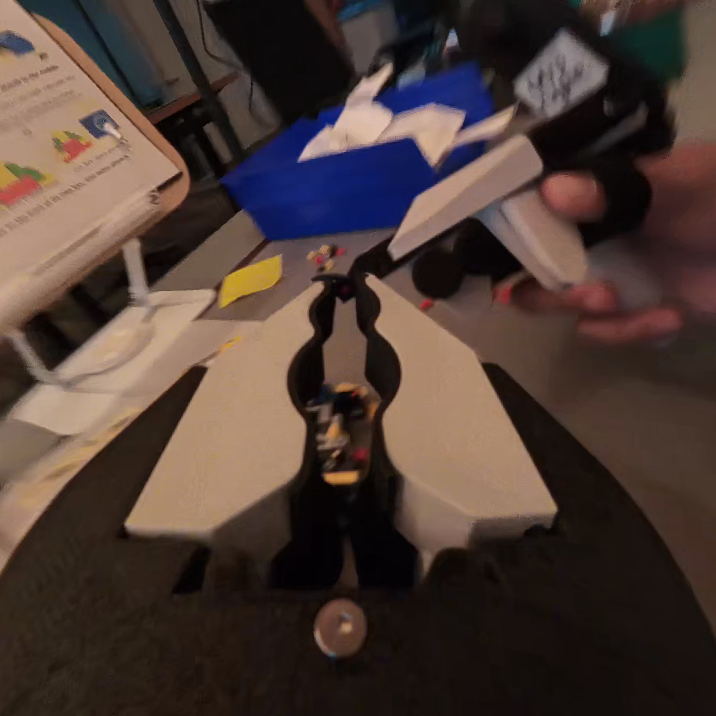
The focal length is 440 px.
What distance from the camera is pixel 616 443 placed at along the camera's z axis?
227 millimetres

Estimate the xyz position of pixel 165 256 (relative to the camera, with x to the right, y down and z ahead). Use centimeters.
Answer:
(-117.5, -63.3, 259.6)

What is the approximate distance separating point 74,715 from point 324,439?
0.729 feet

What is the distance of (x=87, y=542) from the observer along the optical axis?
0.064m

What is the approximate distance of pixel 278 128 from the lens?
4.695 meters

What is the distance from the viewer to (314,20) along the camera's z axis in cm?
138.0

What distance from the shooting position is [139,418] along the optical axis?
0.082 m

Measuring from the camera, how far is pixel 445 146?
1.619 feet

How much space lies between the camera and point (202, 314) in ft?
1.681

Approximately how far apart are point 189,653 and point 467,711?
3.0cm

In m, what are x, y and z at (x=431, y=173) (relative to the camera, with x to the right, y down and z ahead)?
(0.071, -0.182, 0.414)

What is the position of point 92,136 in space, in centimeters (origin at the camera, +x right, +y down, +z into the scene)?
(-26.8, -22.5, 41.9)

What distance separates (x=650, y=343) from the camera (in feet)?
0.851

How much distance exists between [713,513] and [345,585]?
6.52 inches

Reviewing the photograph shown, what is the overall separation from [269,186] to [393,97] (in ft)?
0.716

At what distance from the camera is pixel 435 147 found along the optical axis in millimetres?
494
